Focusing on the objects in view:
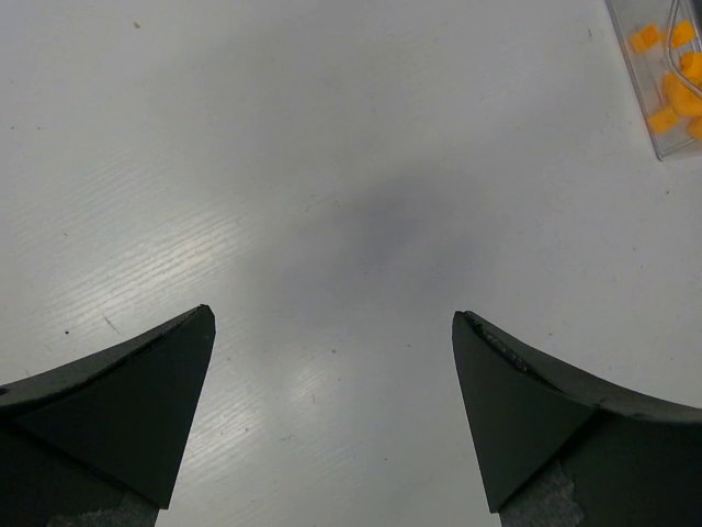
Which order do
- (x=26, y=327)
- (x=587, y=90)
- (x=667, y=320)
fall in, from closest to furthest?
(x=26, y=327)
(x=587, y=90)
(x=667, y=320)

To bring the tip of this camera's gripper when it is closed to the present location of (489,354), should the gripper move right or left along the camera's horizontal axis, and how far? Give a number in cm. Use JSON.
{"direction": "right", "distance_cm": 4.3}

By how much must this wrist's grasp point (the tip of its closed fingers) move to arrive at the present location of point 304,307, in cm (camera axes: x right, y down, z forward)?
(-2.8, 1.4, 17.5)

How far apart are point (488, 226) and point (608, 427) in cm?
29.8

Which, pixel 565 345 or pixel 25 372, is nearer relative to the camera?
pixel 25 372

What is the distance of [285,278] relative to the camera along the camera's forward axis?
0.320 meters

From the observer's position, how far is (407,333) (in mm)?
339

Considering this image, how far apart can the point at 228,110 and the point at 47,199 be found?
0.451 feet

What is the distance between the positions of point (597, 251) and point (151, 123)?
365mm

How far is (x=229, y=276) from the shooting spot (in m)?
0.313

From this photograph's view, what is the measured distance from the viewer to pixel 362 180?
0.325 metres

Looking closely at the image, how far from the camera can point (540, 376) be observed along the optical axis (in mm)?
88

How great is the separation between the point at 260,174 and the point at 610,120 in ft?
0.959

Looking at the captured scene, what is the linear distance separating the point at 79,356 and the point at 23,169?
13.3cm

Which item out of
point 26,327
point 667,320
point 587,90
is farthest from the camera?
point 667,320

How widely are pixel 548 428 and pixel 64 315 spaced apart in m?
0.321

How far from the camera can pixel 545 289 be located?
35.6cm

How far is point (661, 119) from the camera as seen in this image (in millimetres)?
356

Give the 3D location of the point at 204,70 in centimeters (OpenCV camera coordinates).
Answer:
(-10.2, -13.8, 30.1)

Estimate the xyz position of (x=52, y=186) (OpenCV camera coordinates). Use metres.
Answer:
(-0.203, -0.055, 0.290)

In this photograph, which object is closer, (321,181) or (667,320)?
(321,181)

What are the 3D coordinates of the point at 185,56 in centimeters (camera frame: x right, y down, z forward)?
(-11.5, -14.7, 29.8)

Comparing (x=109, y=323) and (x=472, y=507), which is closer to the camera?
(x=109, y=323)

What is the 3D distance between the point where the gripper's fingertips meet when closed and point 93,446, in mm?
82

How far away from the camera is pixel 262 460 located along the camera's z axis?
32.7 centimetres

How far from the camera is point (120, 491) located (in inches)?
3.59

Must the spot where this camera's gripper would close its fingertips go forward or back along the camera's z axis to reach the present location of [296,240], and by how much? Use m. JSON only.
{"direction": "forward", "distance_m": 0.170}
